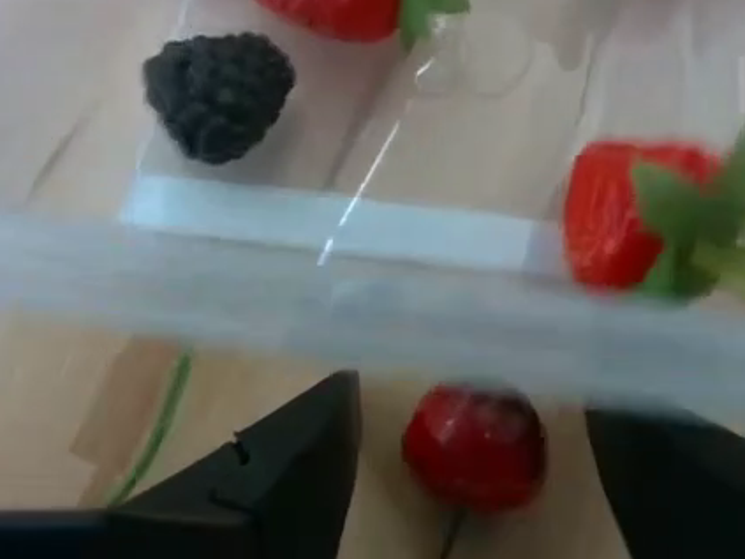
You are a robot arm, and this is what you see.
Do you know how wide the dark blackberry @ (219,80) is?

Width-wise, the dark blackberry @ (219,80) comes in at 1.2 in.

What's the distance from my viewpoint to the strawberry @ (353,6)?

The distance between the lens and the strawberry @ (353,6) is 4.9 in.

